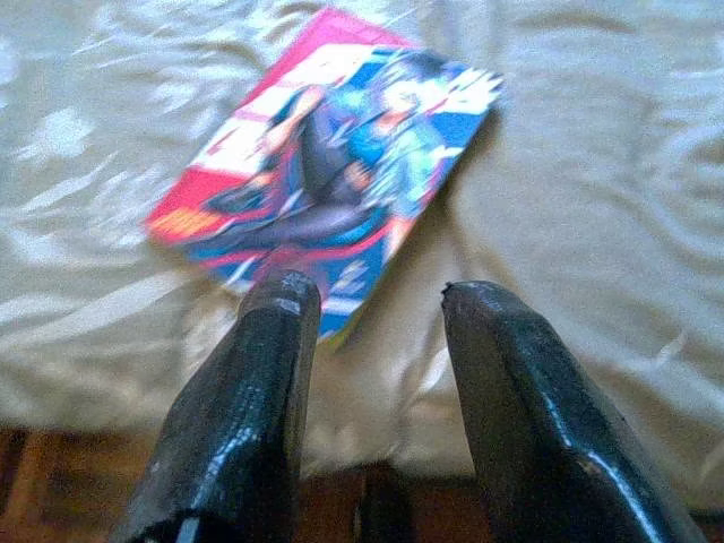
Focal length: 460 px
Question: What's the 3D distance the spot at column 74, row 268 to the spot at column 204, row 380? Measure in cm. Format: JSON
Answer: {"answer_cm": 26.7}

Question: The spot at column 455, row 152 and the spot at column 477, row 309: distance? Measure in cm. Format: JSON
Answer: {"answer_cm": 21.0}

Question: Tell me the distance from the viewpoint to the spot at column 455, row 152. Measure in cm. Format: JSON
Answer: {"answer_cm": 27.3}

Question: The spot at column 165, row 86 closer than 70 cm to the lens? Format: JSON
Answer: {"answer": true}

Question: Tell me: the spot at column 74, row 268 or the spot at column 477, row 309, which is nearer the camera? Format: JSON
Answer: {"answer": "spot at column 477, row 309"}

